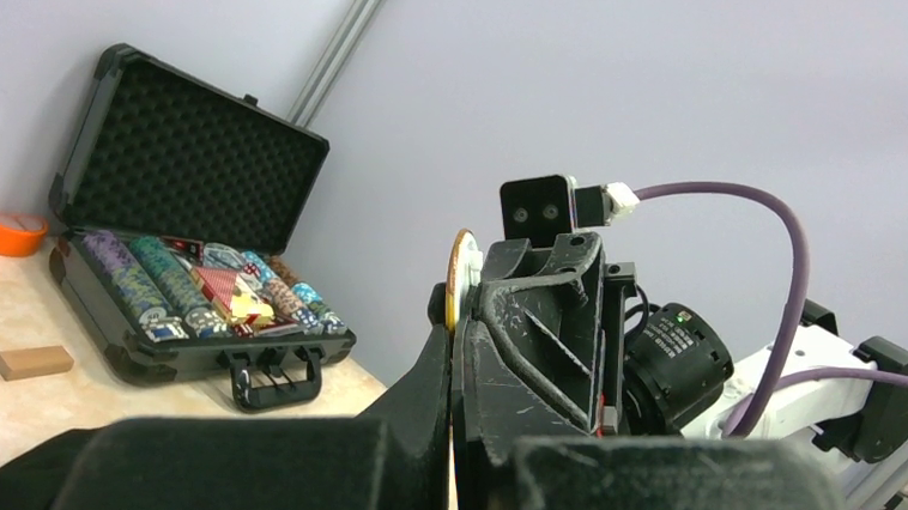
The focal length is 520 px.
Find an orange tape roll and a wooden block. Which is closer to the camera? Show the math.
Orange tape roll: at (2, 232), depth ≈ 54.5 cm
Wooden block: at (31, 363), depth ≈ 44.5 cm
Comparison: 44.5 < 54.5
Closer to the camera: wooden block
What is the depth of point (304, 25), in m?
0.784
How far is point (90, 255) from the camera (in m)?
0.550
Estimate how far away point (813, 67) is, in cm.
67.8
